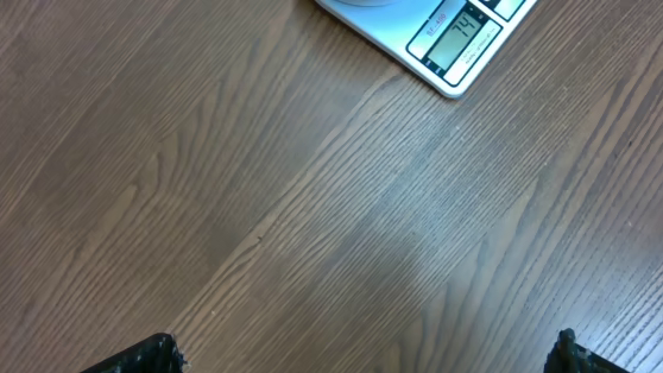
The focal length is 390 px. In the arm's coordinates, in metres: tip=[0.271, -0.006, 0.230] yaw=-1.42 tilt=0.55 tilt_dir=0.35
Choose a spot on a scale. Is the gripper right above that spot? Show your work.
Scale: at (443, 36)
Going straight down, the gripper lands at: (397, 278)
Error right in the image: about 0.038 m
Error up in the image: about 0.207 m
Image right, in the arm's axes = (cos(yaw), sin(yaw)) = (cos(-1.42), sin(-1.42)) = (0.150, -0.989)
Image up, in the arm's axes = (-sin(yaw), cos(yaw)) = (0.989, 0.150)
Move = error right * image right + error up * image up = 0.038 * (0.150, -0.989) + 0.207 * (0.989, 0.150) = (0.210, -0.007) m
Target = tip + move = (0.271, -0.006) + (0.210, -0.007) = (0.481, -0.013) m
Distance to move = sqrt(0.210^2 + (-0.007)^2) = 0.210 m
Lined up (within 0.02 m)? 0.210 >= 0.02, so no
